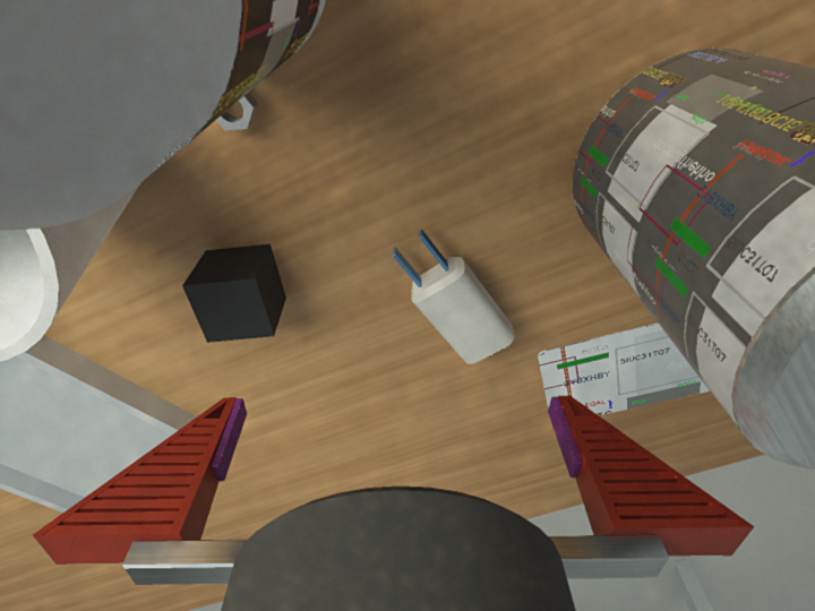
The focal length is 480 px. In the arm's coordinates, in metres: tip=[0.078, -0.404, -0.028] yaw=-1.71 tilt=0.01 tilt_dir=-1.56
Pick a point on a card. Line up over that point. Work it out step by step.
Card: pixel (619, 370)
Spot straight below the gripper: (396, 281)
Offset right in the picture ≈ 0.109 m
Offset up in the picture ≈ -0.052 m
Picture right, in the arm's axes = (cos(yaw), sin(yaw)) = (cos(-1.71), sin(-1.71)) = (-0.139, -0.990)
Picture up, in the arm's axes = (-sin(yaw), cos(yaw)) = (0.990, -0.139)
Move = offset right × picture right + offset up × picture up = 0.109 × (-0.139, -0.990) + (-0.052) × (0.990, -0.139) = (-0.067, -0.101) m
Goal = tip + move = (0.078, -0.404) + (-0.067, -0.101) = (0.011, -0.505) m
Distance to move = √((-0.067)² + (-0.101)²) = 0.121 m
Lined up before moving (within 0.02 m)? 0.121 ≥ 0.02, so no
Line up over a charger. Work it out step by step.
Charger: pixel (459, 306)
Spot straight below the gripper: (396, 281)
Offset right in the picture ≈ 0.024 m
Offset up in the picture ≈ -0.001 m
Picture right, in the arm's axes = (cos(yaw), sin(yaw)) = (cos(-1.71), sin(-1.71)) = (-0.139, -0.990)
Picture up, in the arm's axes = (-sin(yaw), cos(yaw)) = (0.990, -0.139)
Move = offset right × picture right + offset up × picture up = 0.024 × (-0.139, -0.990) + (-0.001) × (0.990, -0.139) = (-0.004, -0.024) m
Goal = tip + move = (0.078, -0.404) + (-0.004, -0.024) = (0.074, -0.428) m
Distance to move = √((-0.004)² + (-0.024)²) = 0.024 m
Lined up before moving (within 0.02 m)? 0.024 ≥ 0.02, so no
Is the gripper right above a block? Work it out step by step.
Block: pixel (237, 293)
Spot straight below the gripper: (396, 281)
Offset right in the picture ≈ -0.057 m
Offset up in the picture ≈ 0.012 m, after correcting for the viewing angle (in raw pixels, the point is below the landing spot)
Picture right, in the arm's axes = (cos(yaw), sin(yaw)) = (cos(-1.71), sin(-1.71)) = (-0.139, -0.990)
Picture up, in the arm's axes = (-sin(yaw), cos(yaw)) = (0.990, -0.139)
Move = offset right × picture right + offset up × picture up = -0.057 × (-0.139, -0.990) + 0.012 × (0.990, -0.139) = (0.020, 0.055) m
Goal = tip + move = (0.078, -0.404) + (0.020, 0.055) = (0.098, -0.349) m
Distance to move = √(0.020² + 0.055²) = 0.059 m
Lined up (within 0.02 m)? 0.059 ≥ 0.02, so no
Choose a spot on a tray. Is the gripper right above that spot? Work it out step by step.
Tray: pixel (73, 424)
Spot straight below the gripper: (396, 281)
Offset right in the picture ≈ -0.164 m
Offset up in the picture ≈ -0.082 m
Picture right, in the arm's axes = (cos(yaw), sin(yaw)) = (cos(-1.71), sin(-1.71)) = (-0.139, -0.990)
Picture up, in the arm's axes = (-sin(yaw), cos(yaw)) = (0.990, -0.139)
Move = offset right × picture right + offset up × picture up = -0.164 × (-0.139, -0.990) + (-0.082) × (0.990, -0.139) = (-0.058, 0.174) m
Goal = tip + move = (0.078, -0.404) + (-0.058, 0.174) = (0.020, -0.230) m
Distance to move = √((-0.058)² + 0.174²) = 0.183 m
Lined up (within 0.02 m)? 0.183 ≥ 0.02, so no
